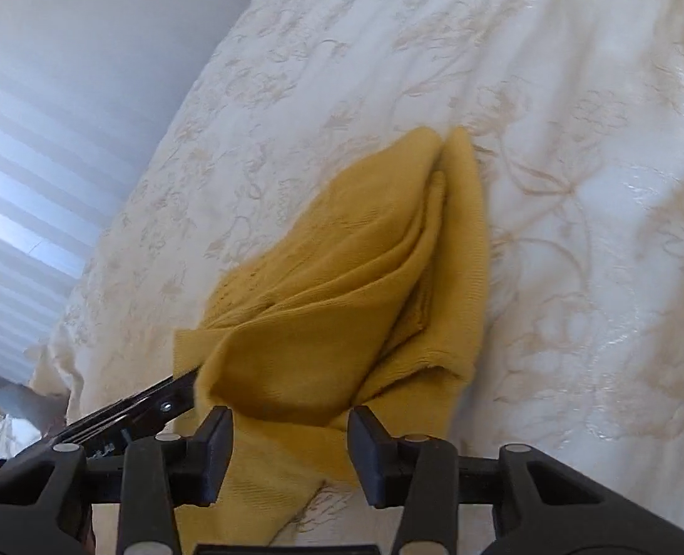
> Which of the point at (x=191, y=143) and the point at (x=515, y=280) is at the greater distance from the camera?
point at (x=191, y=143)
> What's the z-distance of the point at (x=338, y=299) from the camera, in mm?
206
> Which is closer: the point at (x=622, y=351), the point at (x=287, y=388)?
point at (x=622, y=351)
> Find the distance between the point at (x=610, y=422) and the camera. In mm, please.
145
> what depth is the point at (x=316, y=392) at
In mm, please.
205
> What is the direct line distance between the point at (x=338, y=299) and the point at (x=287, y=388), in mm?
46
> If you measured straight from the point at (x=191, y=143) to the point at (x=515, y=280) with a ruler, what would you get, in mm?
716
